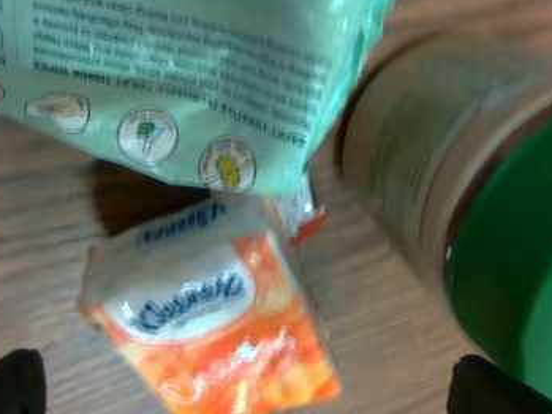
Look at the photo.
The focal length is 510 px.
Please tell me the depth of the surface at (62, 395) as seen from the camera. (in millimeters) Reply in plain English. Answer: From the viewpoint of this photo, the surface at (62, 395) is 175 mm away.
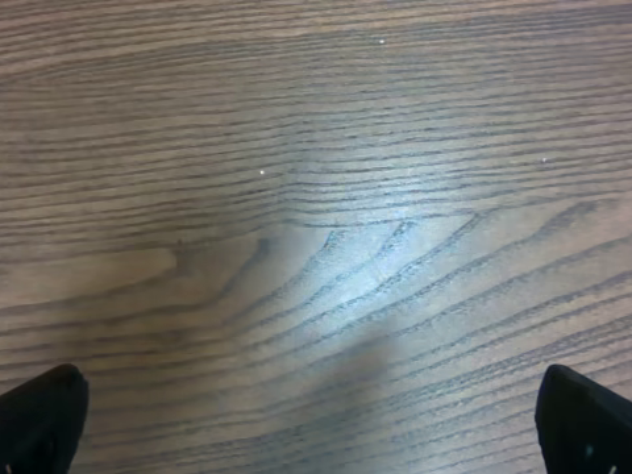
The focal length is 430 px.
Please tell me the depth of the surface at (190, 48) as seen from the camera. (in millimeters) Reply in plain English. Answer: From the viewpoint of this photo, the surface at (190, 48) is 188 mm away.
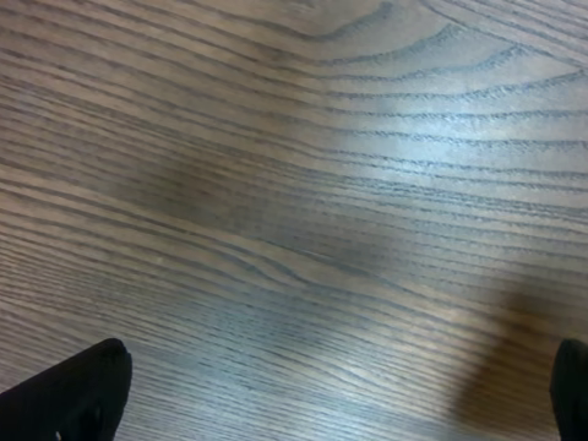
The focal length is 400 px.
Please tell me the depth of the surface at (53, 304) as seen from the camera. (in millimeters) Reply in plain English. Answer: From the viewpoint of this photo, the surface at (53, 304) is 214 mm away.
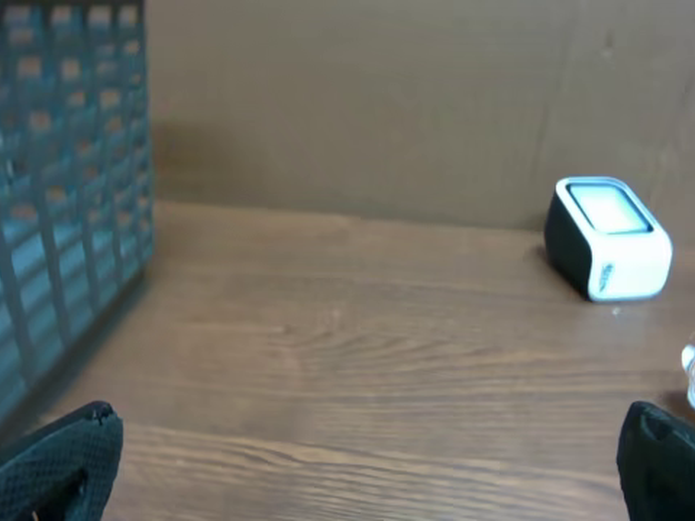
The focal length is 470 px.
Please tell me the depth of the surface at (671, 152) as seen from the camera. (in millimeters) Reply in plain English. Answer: From the viewpoint of this photo, the surface at (671, 152) is 545 mm away.
